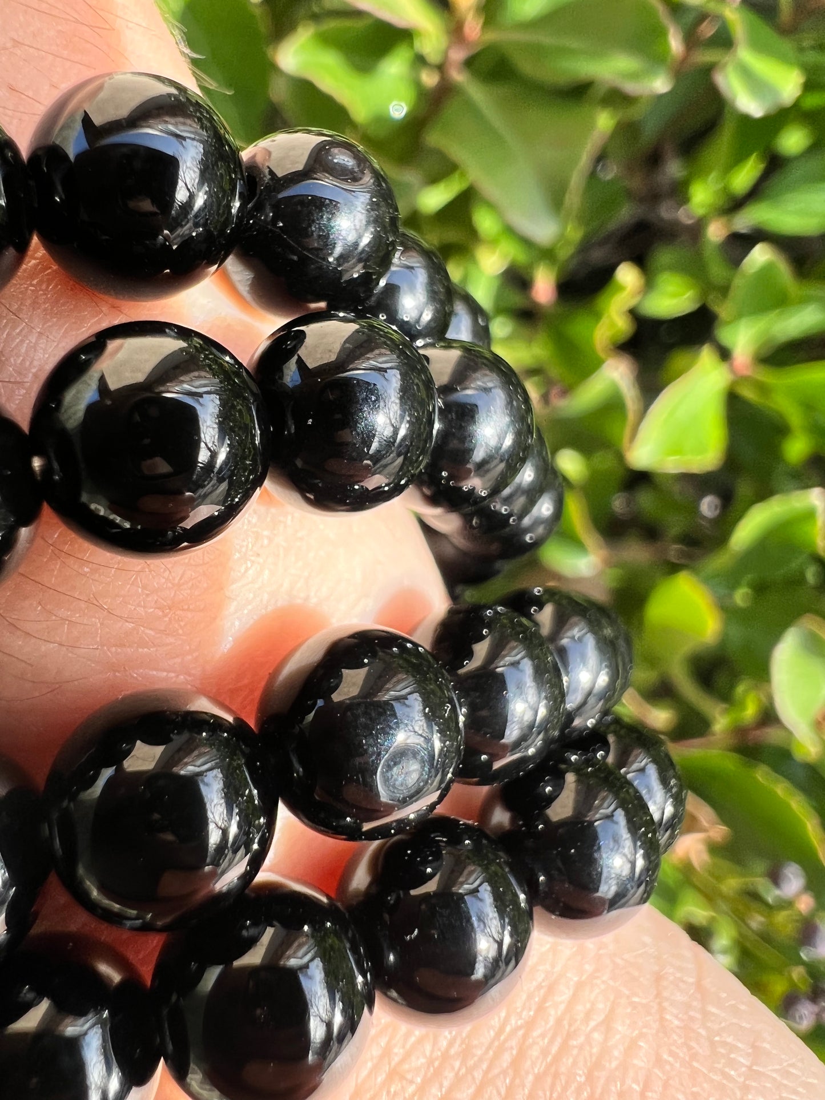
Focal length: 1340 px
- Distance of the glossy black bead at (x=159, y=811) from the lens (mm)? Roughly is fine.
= 55
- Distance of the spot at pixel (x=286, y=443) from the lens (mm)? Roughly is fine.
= 59
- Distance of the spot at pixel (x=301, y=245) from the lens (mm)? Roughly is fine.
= 61
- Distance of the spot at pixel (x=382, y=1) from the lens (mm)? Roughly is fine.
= 75
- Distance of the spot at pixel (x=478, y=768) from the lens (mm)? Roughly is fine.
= 65
